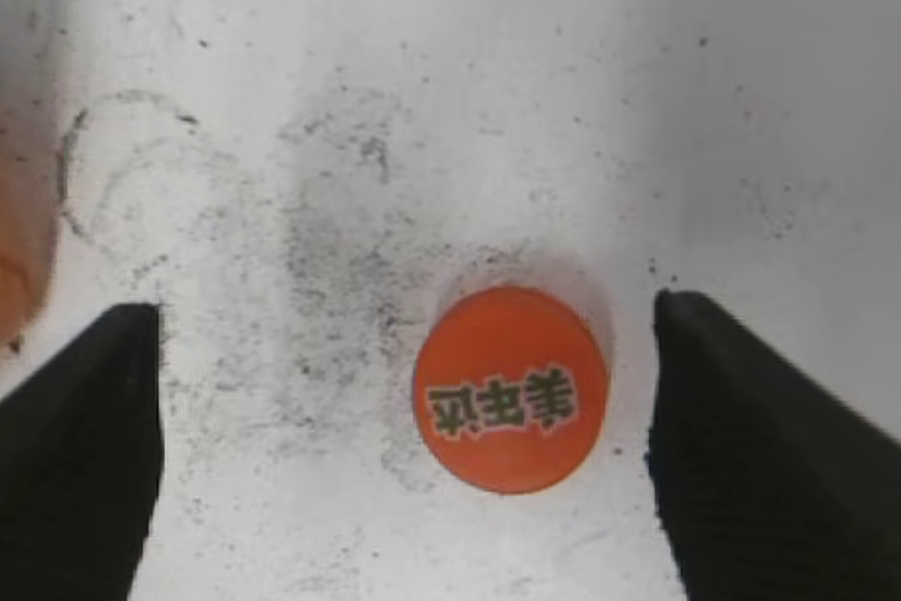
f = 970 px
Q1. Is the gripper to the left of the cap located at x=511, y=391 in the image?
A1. yes

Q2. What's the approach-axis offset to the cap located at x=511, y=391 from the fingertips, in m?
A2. 0.013 m

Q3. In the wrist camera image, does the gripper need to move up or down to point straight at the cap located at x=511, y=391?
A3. down

